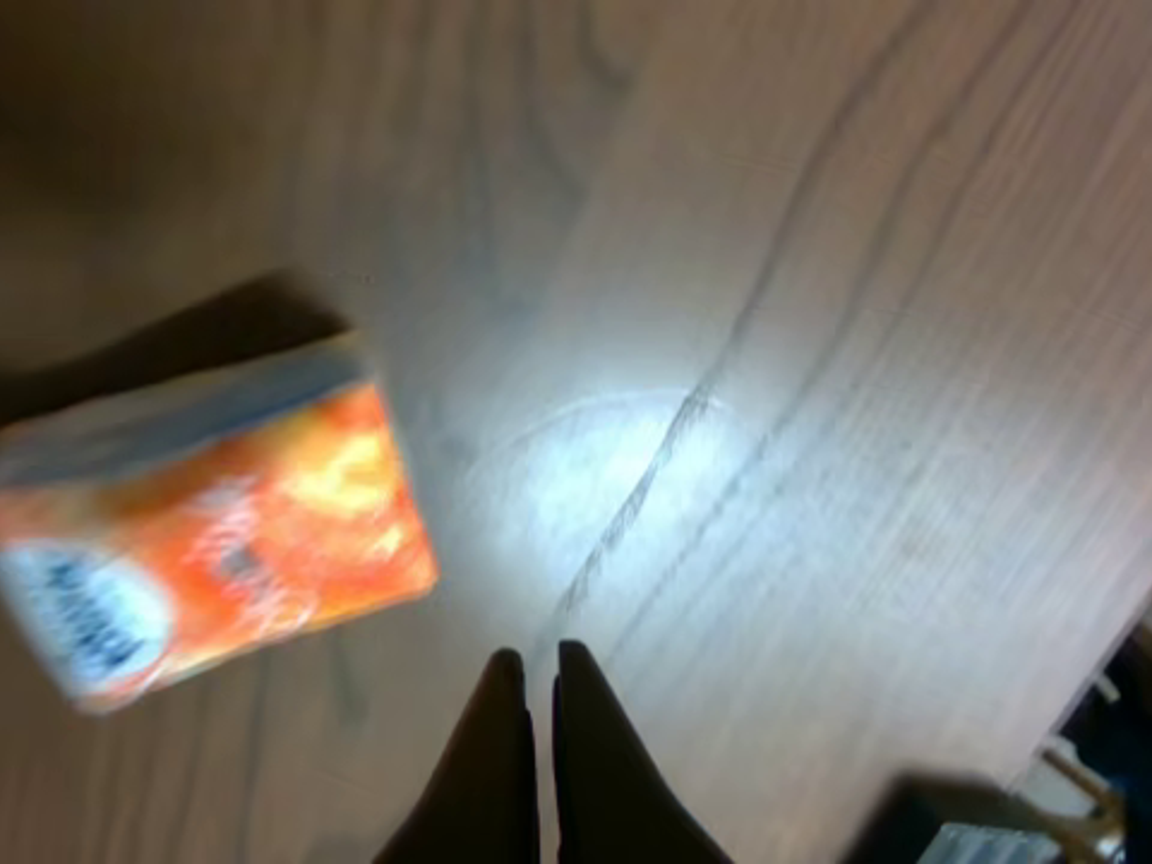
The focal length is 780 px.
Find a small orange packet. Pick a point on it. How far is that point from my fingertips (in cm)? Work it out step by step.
Where the fingertips would meet: pixel (519, 715), depth ≈ 9.5 cm
Small orange packet: pixel (188, 517), depth ≈ 13.7 cm
Forward = object depth - fingertip depth = 13.7 - 9.5 = 4.2 cm
Right of the fingertips ≈ -5.8 cm
Down from the fingertips ≈ -1.9 cm
Total distance = √(forward² + right² + down²) = √(4.2² + (-5.8)² + (-1.9)²) = 7.4 cm
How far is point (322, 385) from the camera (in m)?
0.14
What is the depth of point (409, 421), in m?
0.17
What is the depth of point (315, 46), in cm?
14.3
